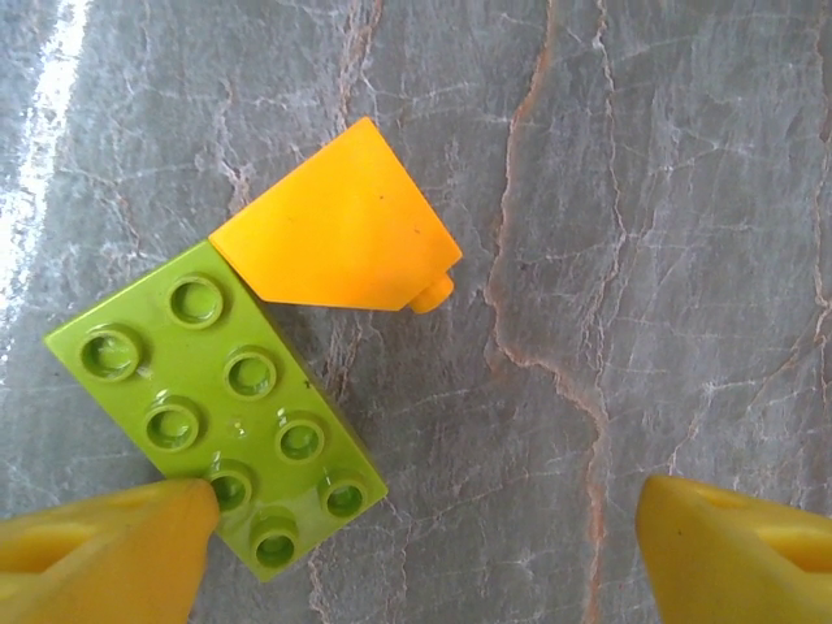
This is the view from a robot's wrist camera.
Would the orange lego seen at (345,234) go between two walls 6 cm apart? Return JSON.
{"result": true}

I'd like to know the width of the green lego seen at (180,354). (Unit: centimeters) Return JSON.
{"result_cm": 3.1}

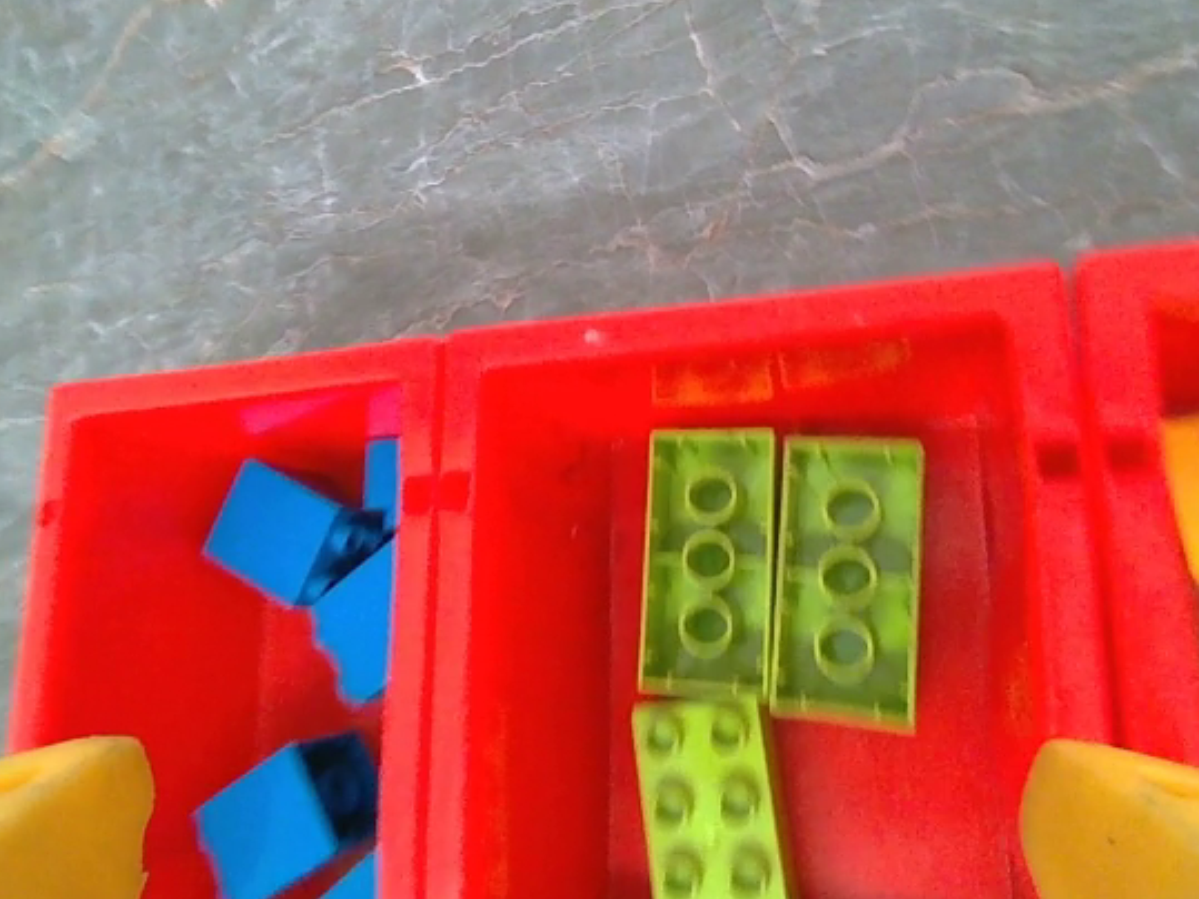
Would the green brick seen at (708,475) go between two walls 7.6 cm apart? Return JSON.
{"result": true}

